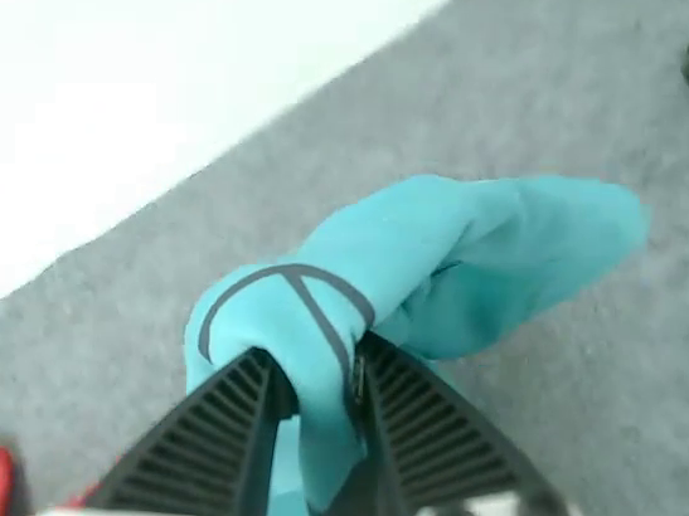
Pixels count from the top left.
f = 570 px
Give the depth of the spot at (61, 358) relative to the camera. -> The spot at (61, 358) sits about 46.9 centimeters away.
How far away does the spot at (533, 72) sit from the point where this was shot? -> Looks like 47.4 centimeters.
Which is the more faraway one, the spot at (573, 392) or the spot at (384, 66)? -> The farther one is the spot at (384, 66).
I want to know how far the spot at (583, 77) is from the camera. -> I'd estimate 45.6 centimeters.
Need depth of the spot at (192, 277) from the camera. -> 47.1 centimeters or so.
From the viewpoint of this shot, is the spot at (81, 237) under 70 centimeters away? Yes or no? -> Yes
